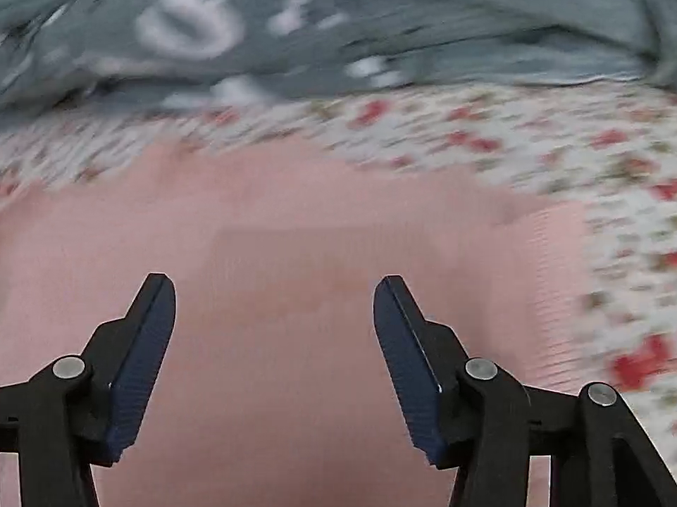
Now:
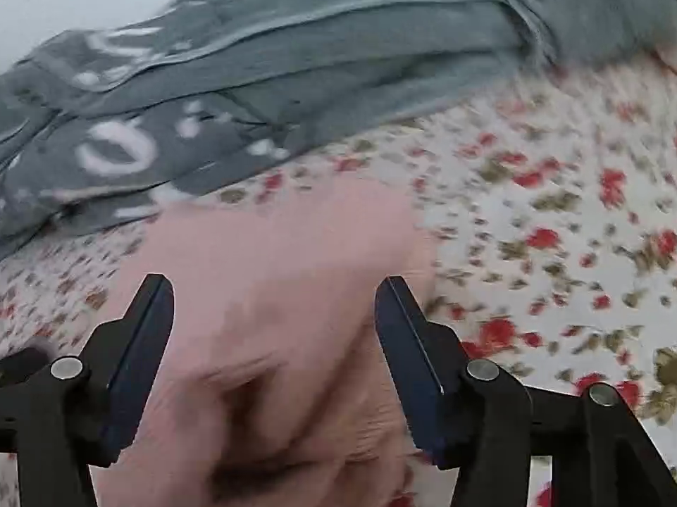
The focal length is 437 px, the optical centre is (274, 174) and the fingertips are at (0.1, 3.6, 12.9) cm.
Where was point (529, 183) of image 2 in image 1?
[664, 196]
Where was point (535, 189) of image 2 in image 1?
[669, 205]
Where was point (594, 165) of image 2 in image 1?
out of view
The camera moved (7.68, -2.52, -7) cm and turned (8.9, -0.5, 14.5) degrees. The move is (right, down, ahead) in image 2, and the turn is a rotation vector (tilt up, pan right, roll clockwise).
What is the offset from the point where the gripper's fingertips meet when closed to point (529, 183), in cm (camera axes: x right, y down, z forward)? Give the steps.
In image 1: (664, 196)
Lens distortion: too large to triangulate
Depth: about 26.5 cm
Right of the camera: about 17.7 cm
Down from the camera: about 0.6 cm
From the fingertips = (right, down, depth) - fingertips = (17.7, 0.6, 26.5) - (0.1, 3.6, 12.9) = (17.6, -3.0, 13.6) cm
Between the fingers? no
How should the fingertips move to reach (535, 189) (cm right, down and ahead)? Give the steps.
In image 1: (669, 205)
Lens distortion: too large to triangulate
Depth: about 25.7 cm
Right of the camera: about 17.6 cm
Down from the camera: about 1.1 cm
From the fingertips = (right, down, depth) - fingertips = (17.6, 1.1, 25.7) - (0.1, 3.6, 12.9) = (17.5, -2.5, 12.8) cm
Between the fingers? no
